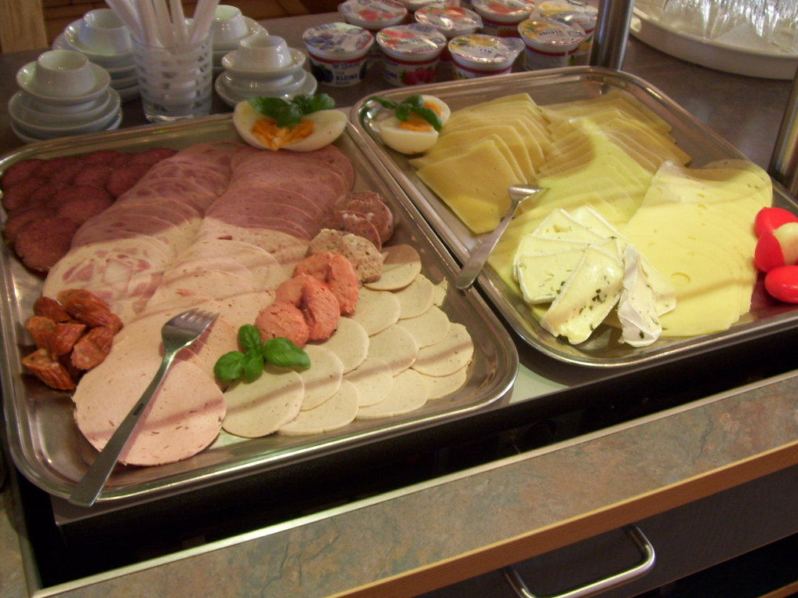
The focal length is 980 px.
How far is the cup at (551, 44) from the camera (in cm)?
106.1
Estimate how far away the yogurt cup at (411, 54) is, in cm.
101.6
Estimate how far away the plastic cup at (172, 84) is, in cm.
91.6
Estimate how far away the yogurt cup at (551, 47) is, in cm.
106.1
